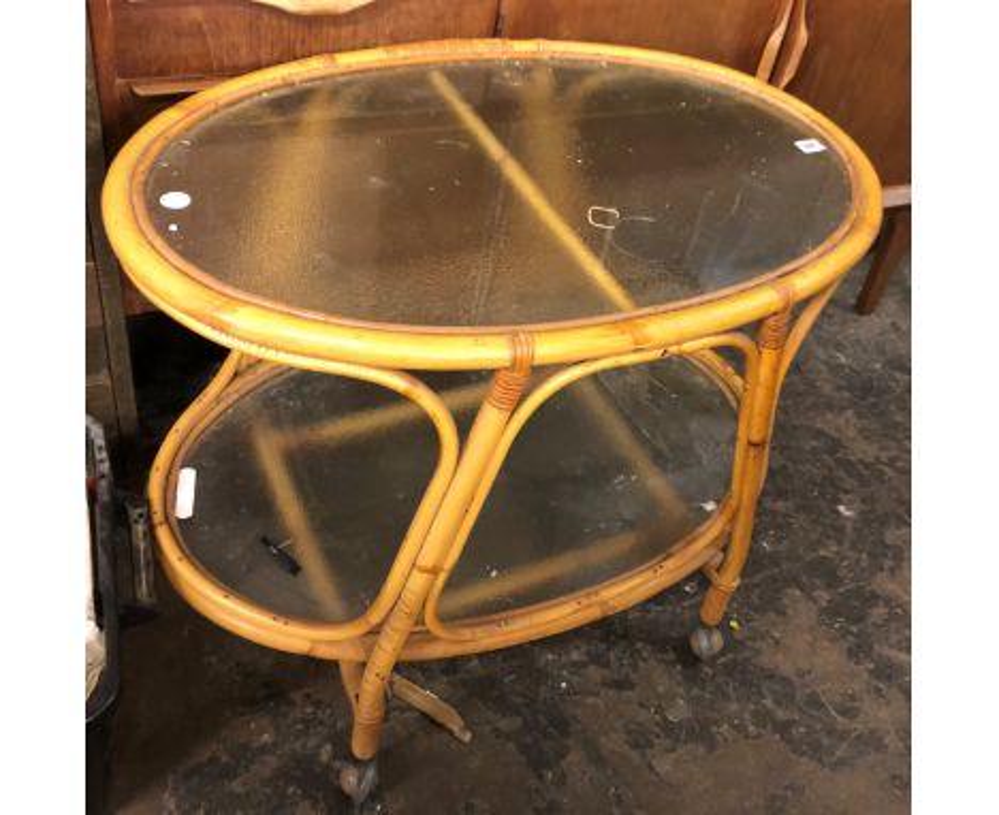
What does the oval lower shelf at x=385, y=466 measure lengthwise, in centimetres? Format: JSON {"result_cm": 60}
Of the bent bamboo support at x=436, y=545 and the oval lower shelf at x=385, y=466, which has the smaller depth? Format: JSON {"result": "bent bamboo support"}
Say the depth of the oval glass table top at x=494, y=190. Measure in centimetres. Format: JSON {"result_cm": 144}
